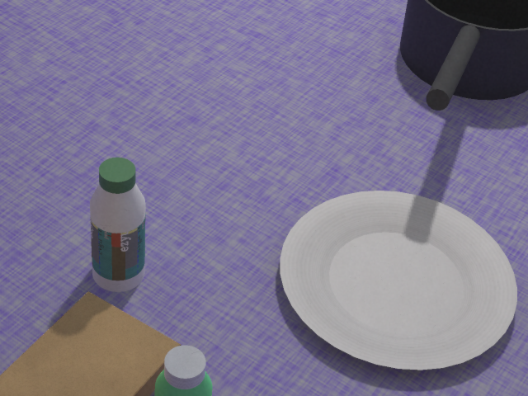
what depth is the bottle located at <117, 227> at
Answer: About 90.1 cm.
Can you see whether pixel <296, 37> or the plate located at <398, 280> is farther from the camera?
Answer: Pixel <296, 37>, it's more distant.
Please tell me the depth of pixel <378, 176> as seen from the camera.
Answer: Around 109.5 cm.
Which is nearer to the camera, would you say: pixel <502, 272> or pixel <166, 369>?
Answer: Should be pixel <166, 369>.
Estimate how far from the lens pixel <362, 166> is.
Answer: It's 110.5 cm away.
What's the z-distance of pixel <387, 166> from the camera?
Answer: The depth is 110.8 cm.
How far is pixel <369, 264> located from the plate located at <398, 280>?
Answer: I get 3.1 cm.
